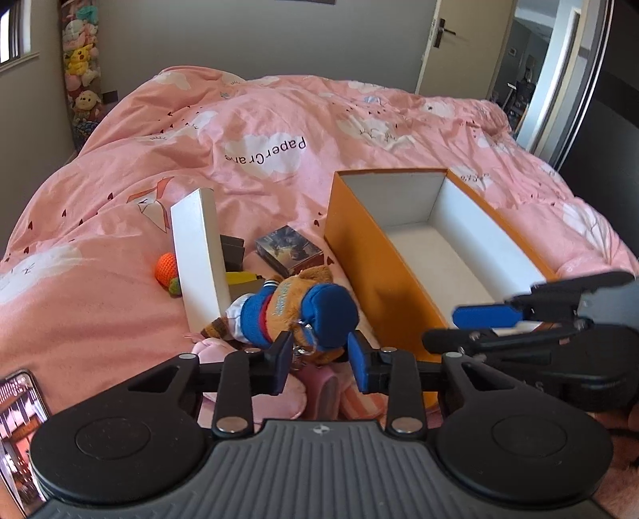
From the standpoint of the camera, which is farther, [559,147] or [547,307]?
[559,147]

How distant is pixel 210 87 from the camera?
2.784 feet

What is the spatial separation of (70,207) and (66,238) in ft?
0.462

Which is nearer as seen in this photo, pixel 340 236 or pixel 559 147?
pixel 340 236

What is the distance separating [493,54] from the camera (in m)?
1.739

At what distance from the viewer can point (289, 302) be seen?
8.57 inches

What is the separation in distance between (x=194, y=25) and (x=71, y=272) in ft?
6.515

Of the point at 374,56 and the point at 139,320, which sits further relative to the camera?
the point at 374,56

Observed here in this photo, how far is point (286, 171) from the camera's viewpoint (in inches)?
22.14

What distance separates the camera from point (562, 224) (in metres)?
0.417

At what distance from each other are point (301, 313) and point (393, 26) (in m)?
2.301

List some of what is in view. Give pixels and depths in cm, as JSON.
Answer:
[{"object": "white lid", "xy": [200, 256], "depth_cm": 28.2}, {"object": "plush toy", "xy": [296, 315], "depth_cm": 21.0}, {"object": "orange box", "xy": [399, 256], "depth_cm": 28.3}]

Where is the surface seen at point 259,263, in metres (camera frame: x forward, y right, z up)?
(0.403, -0.084, 0.005)

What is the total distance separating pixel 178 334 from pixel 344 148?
0.497m

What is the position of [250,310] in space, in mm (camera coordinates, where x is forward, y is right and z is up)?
(241, -58, -36)

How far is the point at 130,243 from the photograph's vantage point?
309mm

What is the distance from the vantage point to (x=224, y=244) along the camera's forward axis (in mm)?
336

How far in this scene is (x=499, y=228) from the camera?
0.380 metres
